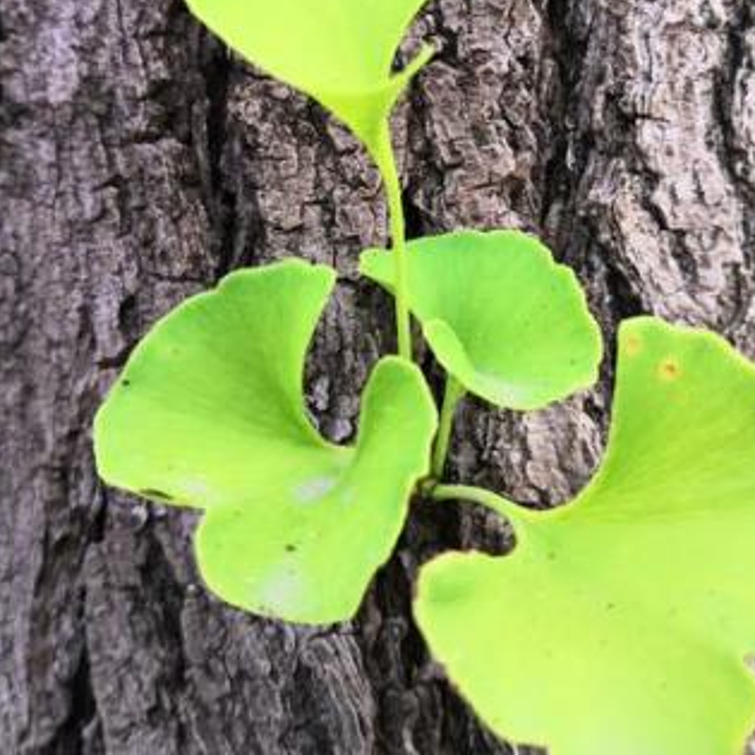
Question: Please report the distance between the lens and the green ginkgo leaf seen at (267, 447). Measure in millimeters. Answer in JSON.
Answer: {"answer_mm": 400}

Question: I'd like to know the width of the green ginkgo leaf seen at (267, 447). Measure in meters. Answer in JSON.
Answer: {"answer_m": 0.068}

